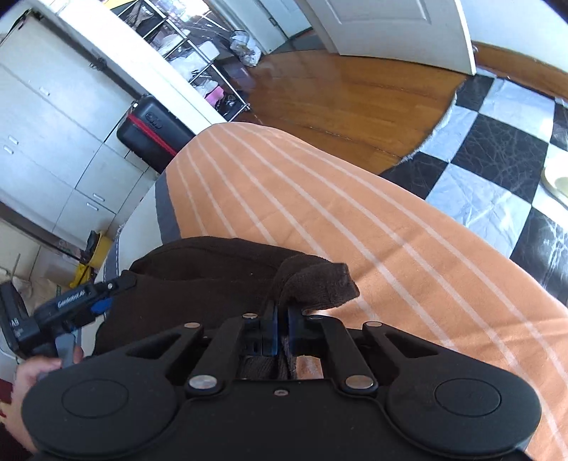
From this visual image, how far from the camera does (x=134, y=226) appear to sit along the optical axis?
38.5cm

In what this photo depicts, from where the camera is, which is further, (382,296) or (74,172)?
(74,172)

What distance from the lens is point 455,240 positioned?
0.481 ft

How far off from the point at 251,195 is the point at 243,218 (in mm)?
26

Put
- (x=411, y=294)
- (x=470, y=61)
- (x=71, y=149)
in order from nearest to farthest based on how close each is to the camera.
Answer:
(x=411, y=294), (x=470, y=61), (x=71, y=149)

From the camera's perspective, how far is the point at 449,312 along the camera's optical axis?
0.12 meters

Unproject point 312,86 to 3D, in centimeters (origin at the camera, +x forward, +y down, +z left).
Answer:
(119.1, -83.7, -16.3)

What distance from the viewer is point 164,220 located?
1.058ft

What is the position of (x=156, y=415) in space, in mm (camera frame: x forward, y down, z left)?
(43, 35, 26)

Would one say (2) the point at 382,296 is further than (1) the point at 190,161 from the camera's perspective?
No

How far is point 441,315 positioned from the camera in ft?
0.42

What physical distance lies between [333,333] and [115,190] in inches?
71.38

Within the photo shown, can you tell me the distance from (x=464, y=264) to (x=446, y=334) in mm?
47

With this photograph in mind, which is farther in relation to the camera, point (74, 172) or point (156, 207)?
point (74, 172)

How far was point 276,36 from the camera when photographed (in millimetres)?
1782

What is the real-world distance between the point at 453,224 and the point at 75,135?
182.5 centimetres

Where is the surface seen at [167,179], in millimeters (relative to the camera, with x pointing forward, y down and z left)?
(385, -107, 181)

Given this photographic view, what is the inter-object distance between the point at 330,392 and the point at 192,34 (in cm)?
158.1

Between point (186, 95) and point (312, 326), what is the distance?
117.2 cm

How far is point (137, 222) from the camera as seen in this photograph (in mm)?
381

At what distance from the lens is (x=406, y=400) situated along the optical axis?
0.154 feet

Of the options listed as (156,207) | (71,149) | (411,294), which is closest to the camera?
(411,294)

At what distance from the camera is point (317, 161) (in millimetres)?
239
